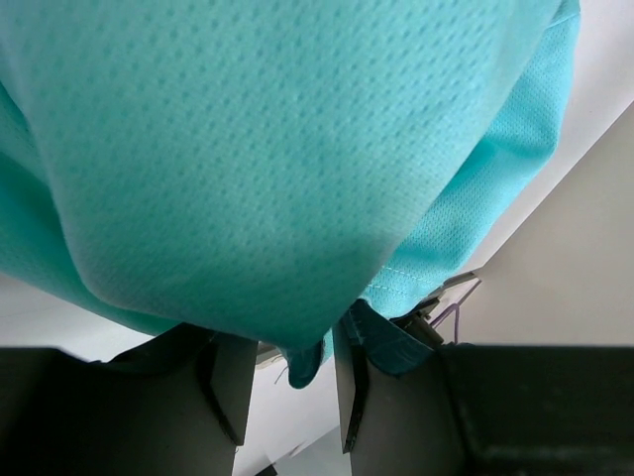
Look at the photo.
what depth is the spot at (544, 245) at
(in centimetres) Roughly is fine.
~72 centimeters

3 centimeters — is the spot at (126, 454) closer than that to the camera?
nope

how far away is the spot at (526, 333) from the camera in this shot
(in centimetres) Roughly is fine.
~76 centimeters

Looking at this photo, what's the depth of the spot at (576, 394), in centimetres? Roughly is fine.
~3 centimeters

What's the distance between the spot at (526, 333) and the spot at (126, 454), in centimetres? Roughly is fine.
~85 centimeters

